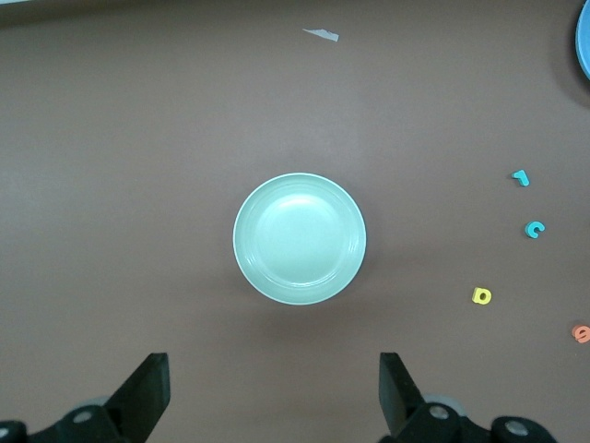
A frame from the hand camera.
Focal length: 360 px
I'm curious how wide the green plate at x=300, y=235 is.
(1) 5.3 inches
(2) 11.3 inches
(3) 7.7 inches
3
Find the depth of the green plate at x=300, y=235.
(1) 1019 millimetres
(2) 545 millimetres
2
